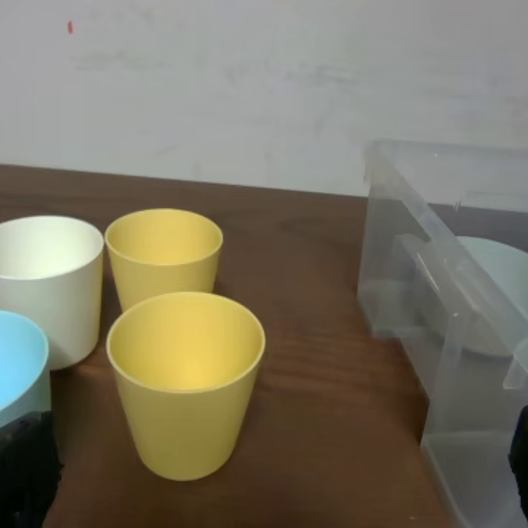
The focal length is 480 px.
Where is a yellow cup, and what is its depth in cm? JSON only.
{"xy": [187, 339], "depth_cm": 27.3}
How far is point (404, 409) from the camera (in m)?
0.32
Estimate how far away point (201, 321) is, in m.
0.27
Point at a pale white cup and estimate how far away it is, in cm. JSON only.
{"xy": [35, 254], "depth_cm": 32.5}
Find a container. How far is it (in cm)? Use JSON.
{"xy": [522, 198], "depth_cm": 40.2}
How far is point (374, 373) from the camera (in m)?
0.35
